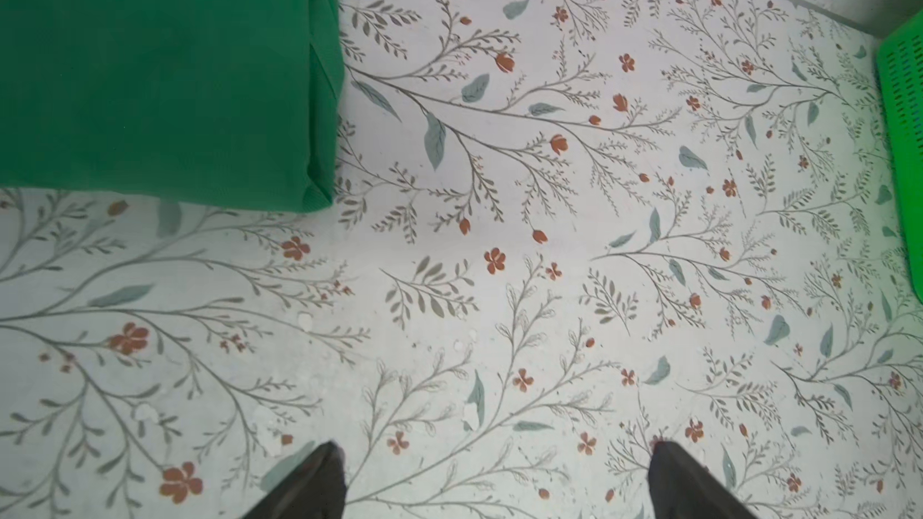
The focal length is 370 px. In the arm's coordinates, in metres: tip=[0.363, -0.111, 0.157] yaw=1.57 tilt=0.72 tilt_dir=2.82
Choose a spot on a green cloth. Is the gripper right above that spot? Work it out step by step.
Green cloth: at (172, 61)
Going straight down, the gripper lands at: (433, 389)
Gap right in the picture ≈ -0.142 m
Gap up in the picture ≈ 0.160 m
Picture right, in the arm's axes = (cos(yaw), sin(yaw)) = (cos(1.57), sin(1.57)) = (0.001, 1.000)
Picture up, in the arm's axes = (-sin(yaw), cos(yaw)) = (-1.000, 0.001)
Move = gap right * picture right + gap up * picture up = -0.142 * (0.001, 1.000) + 0.160 * (-1.000, 0.001) = (-0.160, -0.142) m
Goal = tip + move = (0.363, -0.111) + (-0.160, -0.142) = (0.203, -0.253) m
Length of the move = sqrt((-0.160)^2 + (-0.142)^2) = 0.214 m
Lined up (within 0.02 m)? 0.214 >= 0.02, so no
